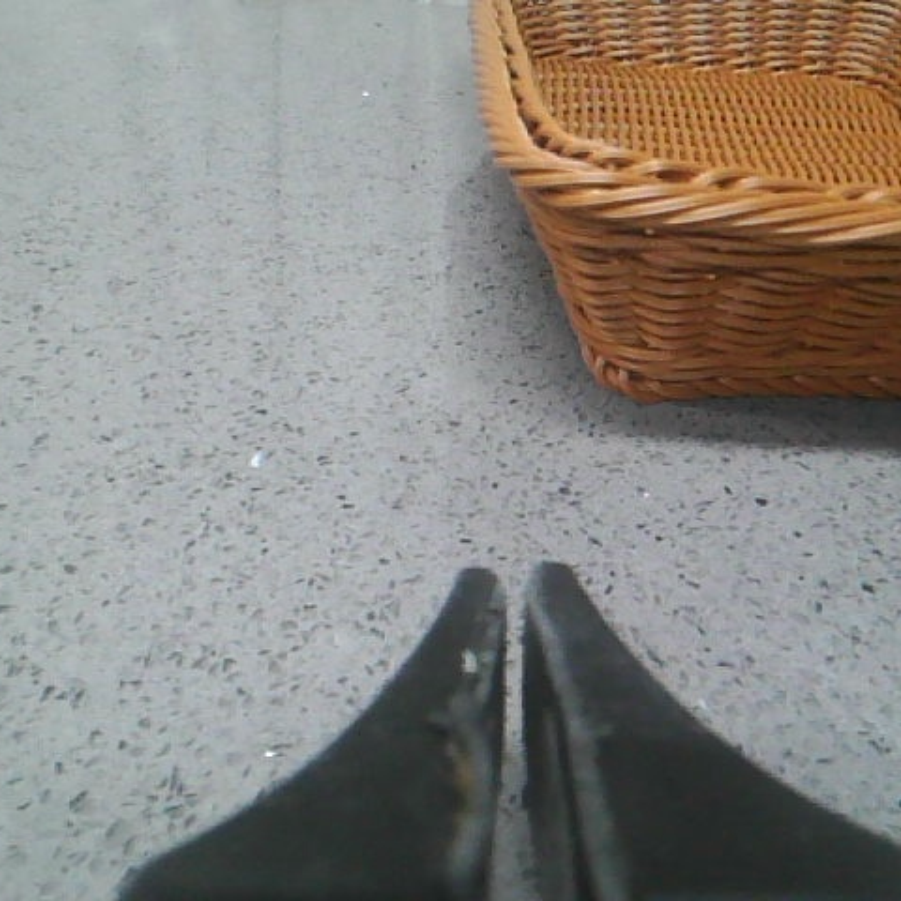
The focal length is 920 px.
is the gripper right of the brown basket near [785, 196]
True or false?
false
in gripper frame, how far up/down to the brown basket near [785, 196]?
4.8 cm up
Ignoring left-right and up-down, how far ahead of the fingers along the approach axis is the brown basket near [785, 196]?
8.3 cm
